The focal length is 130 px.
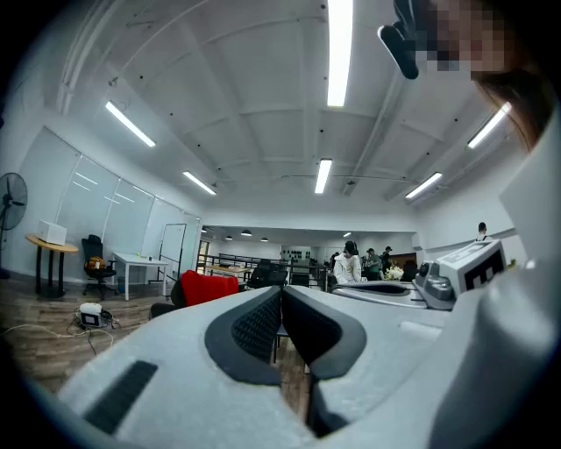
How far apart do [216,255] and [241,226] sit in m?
1.917

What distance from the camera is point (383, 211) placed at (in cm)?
398.0

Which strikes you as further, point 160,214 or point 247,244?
point 247,244

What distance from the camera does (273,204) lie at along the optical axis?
4.681 m

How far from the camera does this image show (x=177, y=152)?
2.781m

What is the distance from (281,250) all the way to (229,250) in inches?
86.50

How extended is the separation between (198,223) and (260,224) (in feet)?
8.326

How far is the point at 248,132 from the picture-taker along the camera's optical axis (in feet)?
8.654

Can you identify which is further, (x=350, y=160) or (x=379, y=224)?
(x=379, y=224)

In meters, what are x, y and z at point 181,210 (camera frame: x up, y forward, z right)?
(0.434, 3.848, -3.384)

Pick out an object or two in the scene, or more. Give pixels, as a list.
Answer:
- red garment [208, 287]

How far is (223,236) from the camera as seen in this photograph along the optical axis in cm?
540.6

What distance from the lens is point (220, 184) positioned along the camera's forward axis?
4547mm

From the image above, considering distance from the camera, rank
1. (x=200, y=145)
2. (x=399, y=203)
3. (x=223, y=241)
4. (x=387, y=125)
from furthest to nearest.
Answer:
(x=223, y=241) → (x=399, y=203) → (x=200, y=145) → (x=387, y=125)

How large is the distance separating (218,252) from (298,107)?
5.608 metres

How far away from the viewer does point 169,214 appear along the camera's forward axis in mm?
3390

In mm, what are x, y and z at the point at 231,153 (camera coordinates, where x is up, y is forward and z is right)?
(1906, 3290, -1359)

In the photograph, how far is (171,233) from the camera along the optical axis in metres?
3.008
